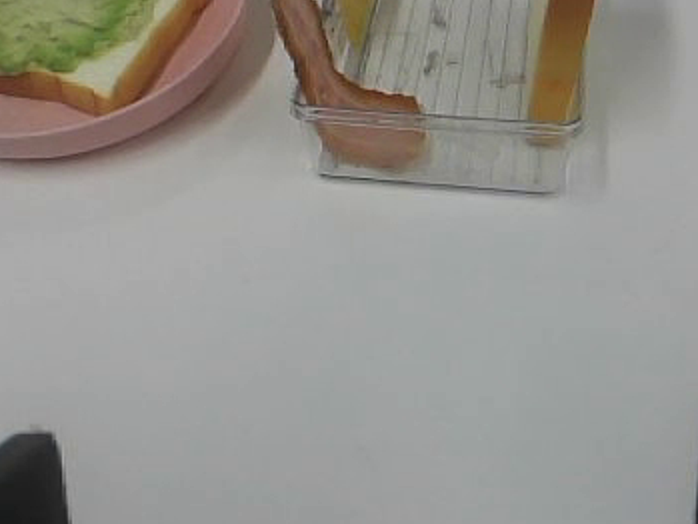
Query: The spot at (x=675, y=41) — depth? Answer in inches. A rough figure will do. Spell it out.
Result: twenty-one inches
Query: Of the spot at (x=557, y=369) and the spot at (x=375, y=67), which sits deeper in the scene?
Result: the spot at (x=375, y=67)
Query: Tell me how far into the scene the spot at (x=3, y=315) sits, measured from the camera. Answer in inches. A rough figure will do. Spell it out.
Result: eighteen inches
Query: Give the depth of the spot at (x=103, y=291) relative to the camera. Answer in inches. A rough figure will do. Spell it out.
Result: eighteen inches
